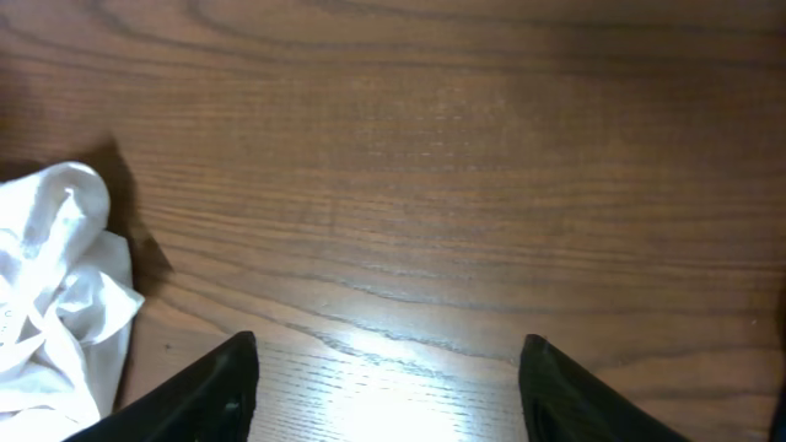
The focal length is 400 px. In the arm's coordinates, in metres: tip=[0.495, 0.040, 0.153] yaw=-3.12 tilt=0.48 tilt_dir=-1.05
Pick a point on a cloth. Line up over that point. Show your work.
Cloth: at (69, 300)
Going straight down, the gripper lands at: (452, 271)
Error right in the picture: about -0.267 m
Error up in the picture: about -0.025 m
Picture right, in the arm's axes = (cos(yaw), sin(yaw)) = (cos(-3.12), sin(-3.12)) = (-1.000, -0.022)
Picture up, in the arm's axes = (-sin(yaw), cos(yaw)) = (0.022, -1.000)
Move = error right * picture right + error up * picture up = -0.267 * (-1.000, -0.022) + (-0.025) * (0.022, -1.000) = (0.266, 0.031) m
Target = tip + move = (0.495, 0.040) + (0.266, 0.031) = (0.761, 0.071) m
Length of the move = sqrt(0.266^2 + 0.031^2) = 0.268 m
Already lined up (within 0.02 m)? 0.268 >= 0.02, so no
